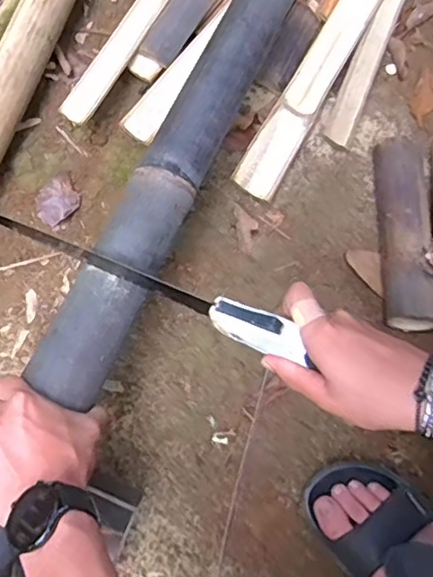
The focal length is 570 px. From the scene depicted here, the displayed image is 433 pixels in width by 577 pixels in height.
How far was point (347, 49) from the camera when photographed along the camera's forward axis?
0.796 meters

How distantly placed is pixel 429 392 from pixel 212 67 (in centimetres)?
39.0

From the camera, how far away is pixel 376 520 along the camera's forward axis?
0.605m

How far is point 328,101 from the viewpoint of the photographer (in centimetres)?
78.3

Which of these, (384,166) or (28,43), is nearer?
(28,43)

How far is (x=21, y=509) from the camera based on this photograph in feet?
1.335

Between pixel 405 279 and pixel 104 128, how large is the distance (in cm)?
41.6

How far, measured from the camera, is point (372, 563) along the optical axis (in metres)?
0.585

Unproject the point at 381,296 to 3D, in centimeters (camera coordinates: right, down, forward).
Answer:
(19.6, 0.4, 72.5)

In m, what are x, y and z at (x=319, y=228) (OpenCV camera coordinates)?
(0.128, -0.082, 0.746)

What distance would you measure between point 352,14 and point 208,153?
1.305 feet

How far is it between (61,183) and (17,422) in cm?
34.2

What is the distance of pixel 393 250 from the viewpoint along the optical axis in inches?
27.49

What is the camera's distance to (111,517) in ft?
1.733

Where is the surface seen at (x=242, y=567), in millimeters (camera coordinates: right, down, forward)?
(22, 278, 620)

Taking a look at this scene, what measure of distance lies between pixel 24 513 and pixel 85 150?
1.507 ft

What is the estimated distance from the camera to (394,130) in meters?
0.794

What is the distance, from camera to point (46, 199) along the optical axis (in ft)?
2.237

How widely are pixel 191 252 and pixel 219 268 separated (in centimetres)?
3.9
